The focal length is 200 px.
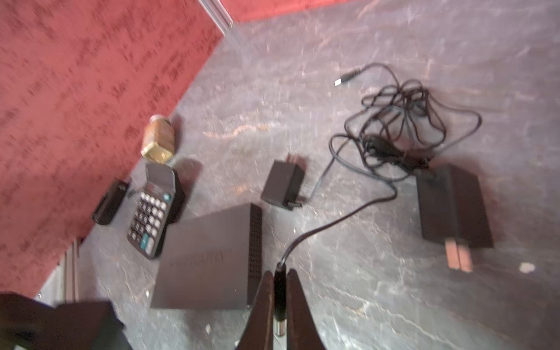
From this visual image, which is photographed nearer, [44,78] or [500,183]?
[500,183]

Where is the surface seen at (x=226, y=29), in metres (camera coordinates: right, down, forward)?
(-0.172, -0.433, 0.612)

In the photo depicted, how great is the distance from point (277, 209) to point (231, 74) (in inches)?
13.62

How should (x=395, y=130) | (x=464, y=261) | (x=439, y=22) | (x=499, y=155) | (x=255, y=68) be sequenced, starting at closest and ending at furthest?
(x=464, y=261), (x=499, y=155), (x=395, y=130), (x=439, y=22), (x=255, y=68)

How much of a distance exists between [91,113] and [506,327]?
74.1 centimetres

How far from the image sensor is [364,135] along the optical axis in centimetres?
22.4

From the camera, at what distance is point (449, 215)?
141 mm

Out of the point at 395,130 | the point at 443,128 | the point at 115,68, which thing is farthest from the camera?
the point at 115,68

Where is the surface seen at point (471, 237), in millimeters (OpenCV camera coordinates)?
(128, 39, 136)

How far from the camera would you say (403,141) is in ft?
0.668

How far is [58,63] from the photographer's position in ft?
1.361

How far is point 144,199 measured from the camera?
0.379 metres

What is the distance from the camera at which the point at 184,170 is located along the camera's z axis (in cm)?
39.5

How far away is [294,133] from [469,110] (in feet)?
0.601

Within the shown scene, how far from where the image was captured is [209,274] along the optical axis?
0.763ft

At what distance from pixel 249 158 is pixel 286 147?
6.6cm

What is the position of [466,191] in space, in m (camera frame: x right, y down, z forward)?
(0.136, 0.011, 0.148)

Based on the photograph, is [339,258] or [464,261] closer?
[464,261]

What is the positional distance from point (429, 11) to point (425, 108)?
0.141 meters

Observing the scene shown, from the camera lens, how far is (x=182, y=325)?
0.255 meters

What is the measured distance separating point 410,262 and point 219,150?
312mm

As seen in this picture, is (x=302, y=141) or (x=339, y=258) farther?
(x=302, y=141)

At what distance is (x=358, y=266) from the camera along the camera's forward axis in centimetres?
18.3
